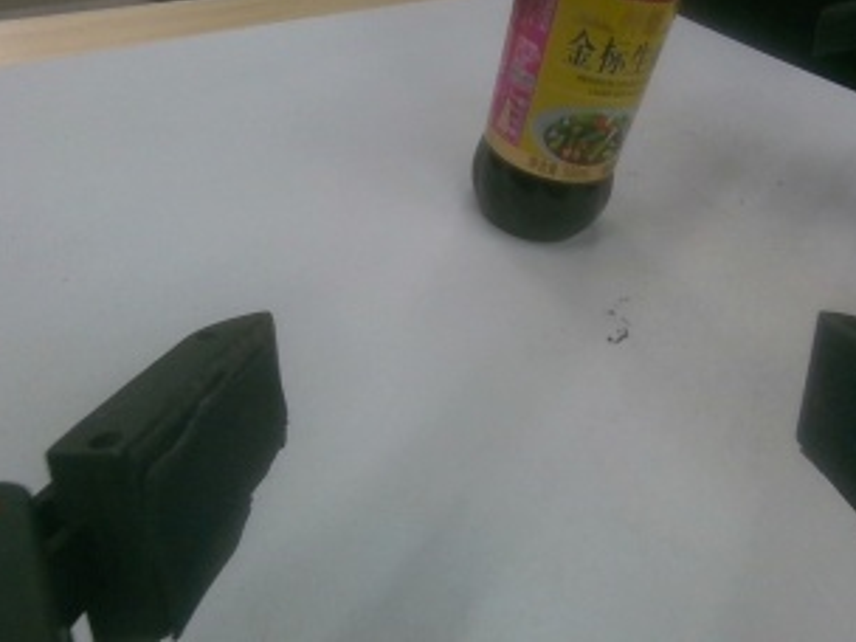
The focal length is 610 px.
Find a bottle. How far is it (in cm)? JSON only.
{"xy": [573, 94], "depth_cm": 23.0}
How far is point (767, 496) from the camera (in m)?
0.208
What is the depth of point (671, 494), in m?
0.201
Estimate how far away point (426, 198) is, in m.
0.293
